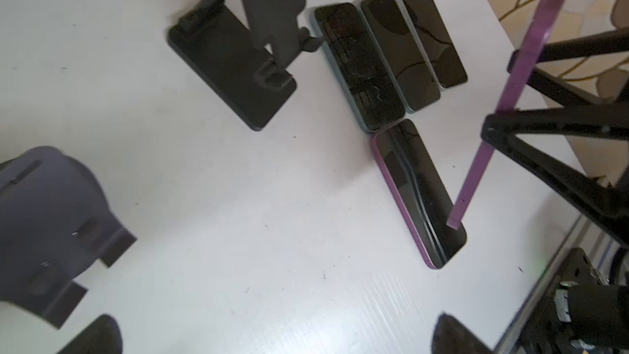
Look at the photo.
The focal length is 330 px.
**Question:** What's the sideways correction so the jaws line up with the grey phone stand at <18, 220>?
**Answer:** Left by 114 millimetres.

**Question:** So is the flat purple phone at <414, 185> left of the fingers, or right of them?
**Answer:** Right.

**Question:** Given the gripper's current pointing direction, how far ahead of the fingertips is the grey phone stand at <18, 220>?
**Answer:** Roughly 56 millimetres.

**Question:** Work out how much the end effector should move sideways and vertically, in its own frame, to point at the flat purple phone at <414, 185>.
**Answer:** Right by 151 millimetres, down by 106 millimetres.

